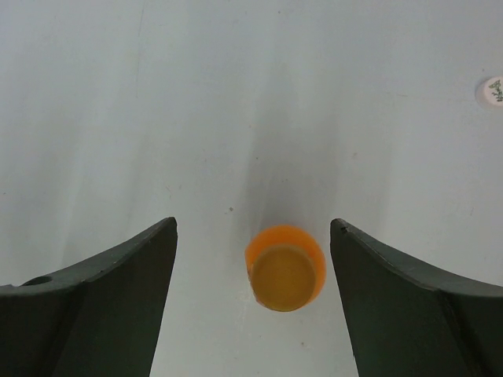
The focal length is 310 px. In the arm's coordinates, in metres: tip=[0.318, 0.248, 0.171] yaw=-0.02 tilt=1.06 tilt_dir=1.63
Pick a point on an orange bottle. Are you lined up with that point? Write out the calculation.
Orange bottle: pixel (285, 259)
Spot straight below the gripper: (270, 231)
Offset right in the image ≈ 0.013 m
Offset up in the image ≈ -0.019 m
Image right, in the arm's axes = (cos(yaw), sin(yaw)) = (cos(-0.02), sin(-0.02)) = (1.000, -0.020)
Image up, in the arm's axes = (-sin(yaw), cos(yaw)) = (0.020, 1.000)
Move = offset right × image right + offset up × image up = 0.013 × (1.000, -0.020) + (-0.019) × (0.020, 1.000) = (0.013, -0.019) m
Target = tip + move = (0.318, 0.248) + (0.013, -0.019) = (0.331, 0.229) m
Distance to move = √(0.013² + (-0.019)²) = 0.023 m
Lined up (within 0.02 m)? 0.023 ≥ 0.02, so no
